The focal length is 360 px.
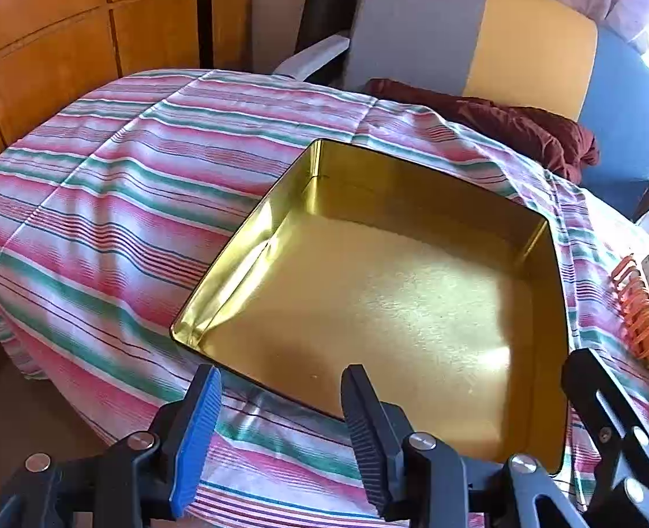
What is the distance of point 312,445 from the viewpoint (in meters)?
0.22

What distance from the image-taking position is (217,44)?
1048 mm

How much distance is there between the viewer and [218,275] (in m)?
0.25

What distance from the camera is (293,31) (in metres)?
1.21

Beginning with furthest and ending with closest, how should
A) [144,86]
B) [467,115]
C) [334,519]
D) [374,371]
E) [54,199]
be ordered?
[467,115], [144,86], [54,199], [374,371], [334,519]

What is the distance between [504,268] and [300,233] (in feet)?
0.72

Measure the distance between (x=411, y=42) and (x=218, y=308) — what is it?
100.5 centimetres

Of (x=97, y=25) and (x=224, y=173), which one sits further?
(x=97, y=25)

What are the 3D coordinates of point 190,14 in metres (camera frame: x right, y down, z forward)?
(-0.395, -0.807, 0.871)

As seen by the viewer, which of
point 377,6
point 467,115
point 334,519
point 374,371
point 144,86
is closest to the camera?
point 334,519

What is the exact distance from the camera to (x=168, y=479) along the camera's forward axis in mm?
61

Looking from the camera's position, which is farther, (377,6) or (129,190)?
(377,6)

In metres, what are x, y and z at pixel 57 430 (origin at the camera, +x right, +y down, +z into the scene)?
(-0.648, 0.411, 0.620)

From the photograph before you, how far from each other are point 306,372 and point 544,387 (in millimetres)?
193

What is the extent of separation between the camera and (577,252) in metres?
0.39

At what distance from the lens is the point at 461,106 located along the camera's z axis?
0.73 metres

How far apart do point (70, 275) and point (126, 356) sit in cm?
11.0

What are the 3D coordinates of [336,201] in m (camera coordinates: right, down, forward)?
(0.013, -0.066, 0.374)

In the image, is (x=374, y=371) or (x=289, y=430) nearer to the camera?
(x=289, y=430)

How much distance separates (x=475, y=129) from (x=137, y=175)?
0.69 meters

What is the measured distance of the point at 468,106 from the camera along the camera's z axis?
2.388 ft

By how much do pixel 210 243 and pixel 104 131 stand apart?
0.31m

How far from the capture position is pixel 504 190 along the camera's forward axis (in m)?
0.41
